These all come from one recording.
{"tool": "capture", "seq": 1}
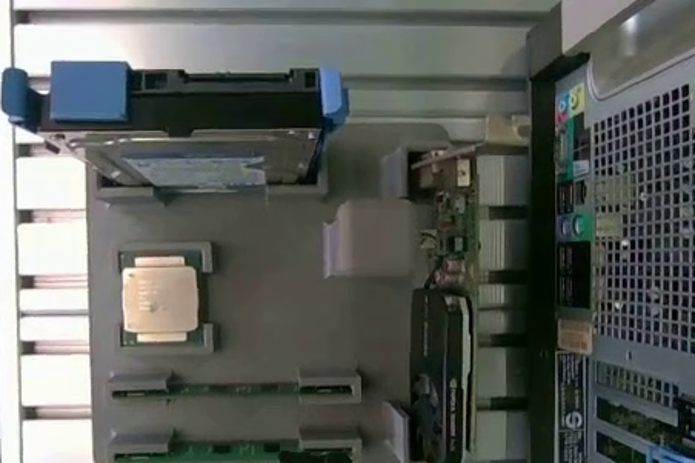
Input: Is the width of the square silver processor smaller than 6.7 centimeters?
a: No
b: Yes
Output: b: Yes
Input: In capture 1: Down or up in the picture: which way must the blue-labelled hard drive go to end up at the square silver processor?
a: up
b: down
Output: b: down
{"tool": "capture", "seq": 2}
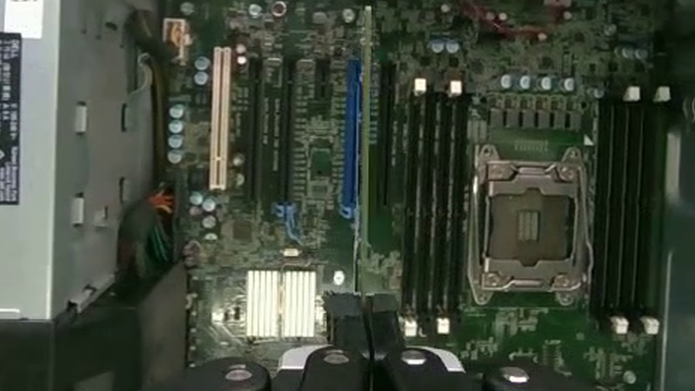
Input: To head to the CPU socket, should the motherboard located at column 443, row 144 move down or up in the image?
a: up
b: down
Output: b: down
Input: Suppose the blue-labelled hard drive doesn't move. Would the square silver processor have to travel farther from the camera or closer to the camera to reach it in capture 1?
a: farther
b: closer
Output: b: closer
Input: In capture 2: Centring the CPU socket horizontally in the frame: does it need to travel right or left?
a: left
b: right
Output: a: left
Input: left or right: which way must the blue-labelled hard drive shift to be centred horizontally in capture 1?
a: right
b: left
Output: a: right
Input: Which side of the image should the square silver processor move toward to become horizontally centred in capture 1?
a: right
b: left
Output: a: right
